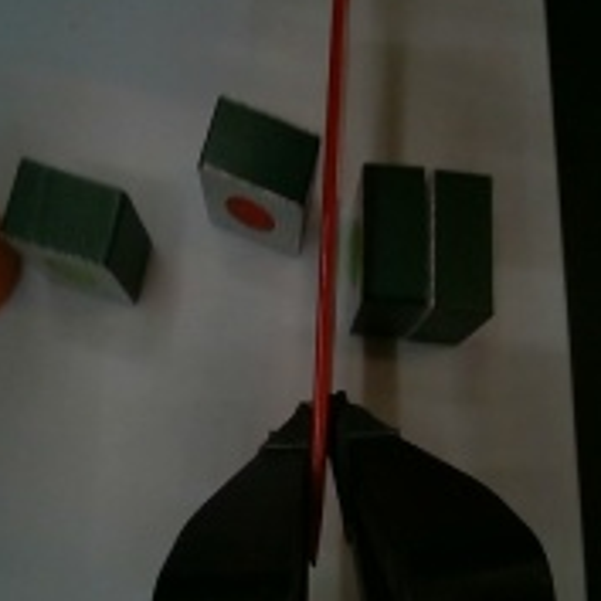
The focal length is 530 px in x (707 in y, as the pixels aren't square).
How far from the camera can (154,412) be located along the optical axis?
200 millimetres

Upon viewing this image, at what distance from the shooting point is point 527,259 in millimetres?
215

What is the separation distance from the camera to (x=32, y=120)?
221 mm

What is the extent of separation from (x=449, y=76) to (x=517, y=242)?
2.38 inches

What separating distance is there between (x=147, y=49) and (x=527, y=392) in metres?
0.187

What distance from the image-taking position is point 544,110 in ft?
0.744

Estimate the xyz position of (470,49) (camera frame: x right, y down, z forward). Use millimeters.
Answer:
(73, -81, 231)

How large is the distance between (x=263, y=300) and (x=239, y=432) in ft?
0.129

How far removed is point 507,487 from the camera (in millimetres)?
199

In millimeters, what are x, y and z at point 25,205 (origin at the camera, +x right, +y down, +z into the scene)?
(-86, -22, 169)

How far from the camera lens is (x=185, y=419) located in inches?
7.86

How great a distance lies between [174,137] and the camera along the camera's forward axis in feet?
0.723

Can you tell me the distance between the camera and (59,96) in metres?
0.223

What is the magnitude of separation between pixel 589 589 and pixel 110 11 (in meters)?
0.260

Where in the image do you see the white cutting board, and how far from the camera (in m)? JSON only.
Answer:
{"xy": [79, 483], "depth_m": 0.196}
